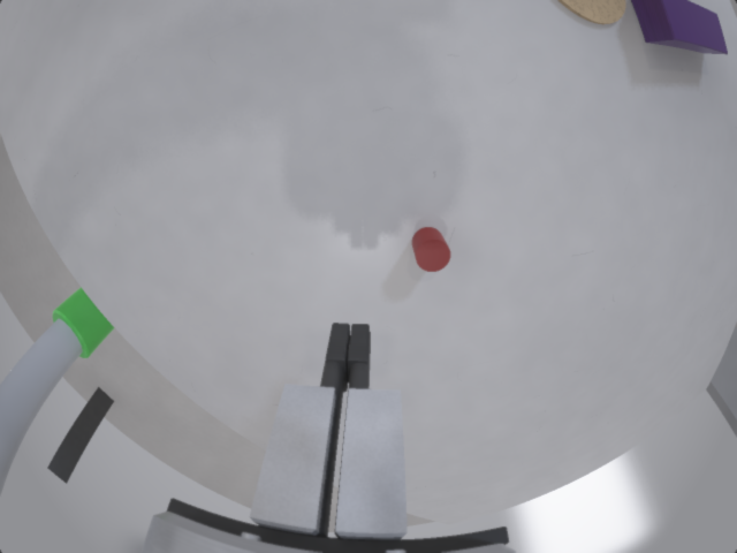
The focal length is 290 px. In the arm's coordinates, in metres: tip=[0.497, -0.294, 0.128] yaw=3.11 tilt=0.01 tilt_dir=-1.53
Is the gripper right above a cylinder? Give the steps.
Cylinder: at (431, 249)
Where the gripper would land: (359, 268)
Offset right in the image: about 0.043 m
Offset up in the image: about 0.025 m
Image right, in the arm's axes = (cos(yaw), sin(yaw)) = (cos(3.11), sin(3.11)) = (-1.000, 0.032)
Image up, in the arm's axes = (-sin(yaw), cos(yaw)) = (-0.032, -1.000)
Move = offset right * image right + offset up * image up = 0.043 * (-1.000, 0.032) + 0.025 * (-0.032, -1.000) = (-0.044, -0.024) m
Target = tip + move = (0.497, -0.294) + (-0.044, -0.024) = (0.453, -0.318) m
Length of the move = sqrt((-0.044)^2 + (-0.024)^2) = 0.050 m
Lined up (within 0.02 m)? 0.050 >= 0.02, so no
